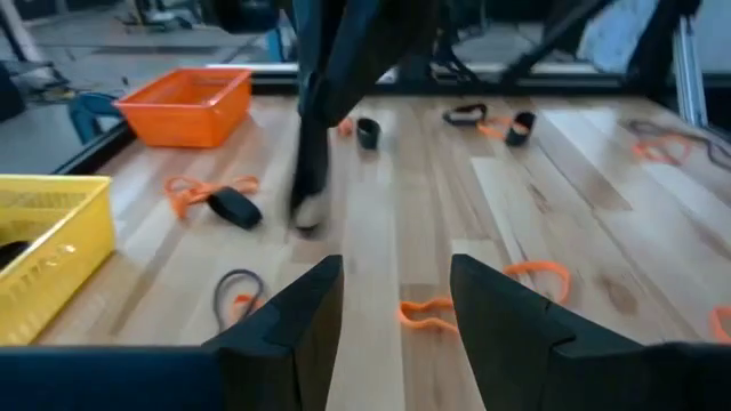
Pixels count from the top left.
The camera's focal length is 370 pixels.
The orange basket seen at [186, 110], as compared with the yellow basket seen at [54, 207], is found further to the right in the image.
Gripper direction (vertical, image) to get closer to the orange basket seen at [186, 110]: up.
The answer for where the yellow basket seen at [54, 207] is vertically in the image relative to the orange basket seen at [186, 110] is down.
